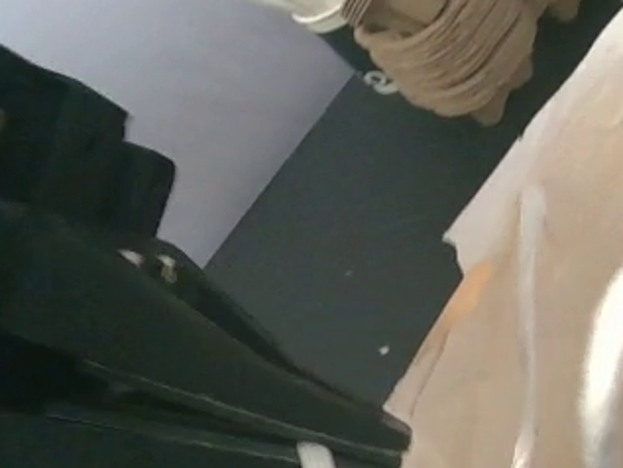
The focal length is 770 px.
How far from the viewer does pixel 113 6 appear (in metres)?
0.705

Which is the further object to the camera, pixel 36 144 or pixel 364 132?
pixel 364 132

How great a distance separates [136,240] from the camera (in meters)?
0.166

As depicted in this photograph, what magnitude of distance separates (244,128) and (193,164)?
6.3 cm

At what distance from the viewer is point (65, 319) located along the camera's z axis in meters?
0.132

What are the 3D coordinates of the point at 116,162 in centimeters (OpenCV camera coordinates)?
(-4.2, -1.5, 17.9)

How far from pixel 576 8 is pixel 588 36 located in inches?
1.22

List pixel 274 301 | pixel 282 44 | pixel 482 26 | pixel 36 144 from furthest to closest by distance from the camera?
pixel 282 44
pixel 274 301
pixel 482 26
pixel 36 144

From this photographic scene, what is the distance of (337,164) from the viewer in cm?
72.7

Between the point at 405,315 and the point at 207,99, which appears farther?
the point at 207,99

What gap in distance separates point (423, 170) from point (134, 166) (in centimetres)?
48.3

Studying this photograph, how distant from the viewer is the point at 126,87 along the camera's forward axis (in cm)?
73.2

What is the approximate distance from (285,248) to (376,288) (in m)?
0.126

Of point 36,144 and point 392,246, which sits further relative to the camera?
point 392,246

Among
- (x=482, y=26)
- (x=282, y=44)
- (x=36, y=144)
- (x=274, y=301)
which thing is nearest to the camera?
(x=36, y=144)

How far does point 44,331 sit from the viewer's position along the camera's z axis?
0.433 feet

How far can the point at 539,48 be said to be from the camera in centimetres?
63.4

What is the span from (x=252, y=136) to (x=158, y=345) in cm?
68.3

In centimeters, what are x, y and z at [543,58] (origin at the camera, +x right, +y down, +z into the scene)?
(19.1, -14.5, 62.6)

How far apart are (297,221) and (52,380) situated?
1.881ft

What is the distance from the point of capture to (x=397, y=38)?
555mm

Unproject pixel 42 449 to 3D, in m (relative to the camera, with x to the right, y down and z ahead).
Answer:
(-0.045, 0.036, 0.134)

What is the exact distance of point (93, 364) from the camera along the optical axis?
136mm
